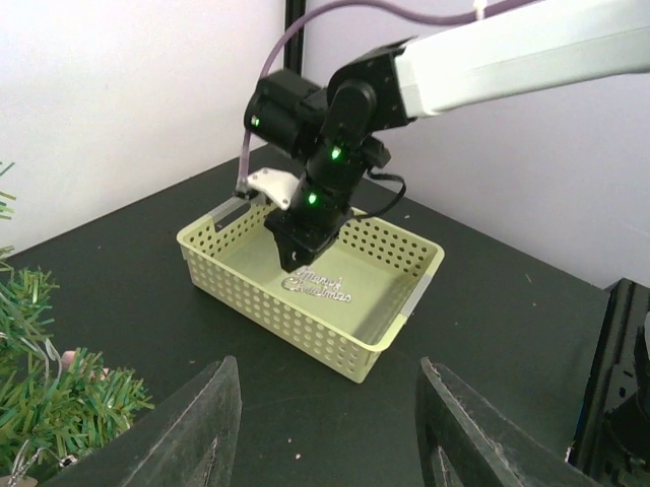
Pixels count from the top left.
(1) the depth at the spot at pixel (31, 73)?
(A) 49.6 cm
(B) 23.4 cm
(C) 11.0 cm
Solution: A
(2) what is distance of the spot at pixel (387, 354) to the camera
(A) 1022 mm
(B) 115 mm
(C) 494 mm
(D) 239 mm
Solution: C
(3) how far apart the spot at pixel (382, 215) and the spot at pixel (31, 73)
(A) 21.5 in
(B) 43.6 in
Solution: A
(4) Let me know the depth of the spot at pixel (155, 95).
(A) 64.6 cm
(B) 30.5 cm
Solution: A
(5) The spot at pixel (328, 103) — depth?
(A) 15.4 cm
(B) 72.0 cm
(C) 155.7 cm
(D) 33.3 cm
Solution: D
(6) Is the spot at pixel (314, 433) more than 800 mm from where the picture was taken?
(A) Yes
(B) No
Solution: B
